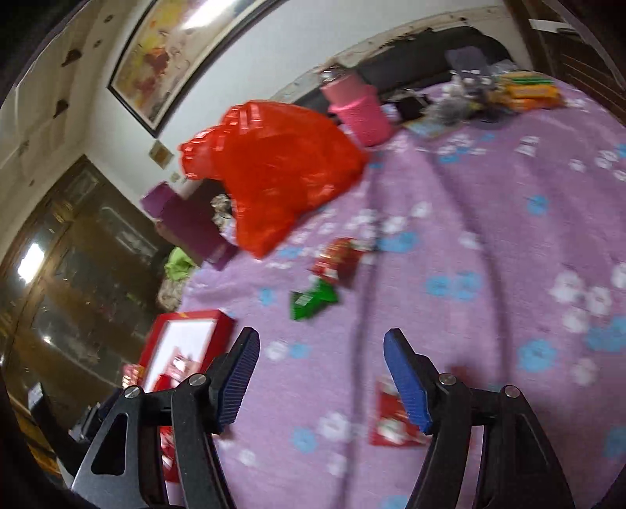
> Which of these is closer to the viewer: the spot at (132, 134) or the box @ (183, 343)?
The box @ (183, 343).
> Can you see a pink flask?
Yep.
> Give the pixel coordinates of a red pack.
(391, 419)
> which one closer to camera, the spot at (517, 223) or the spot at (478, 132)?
The spot at (517, 223).
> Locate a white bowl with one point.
I can't tell, because I don't see any white bowl.
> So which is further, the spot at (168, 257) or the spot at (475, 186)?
The spot at (168, 257).
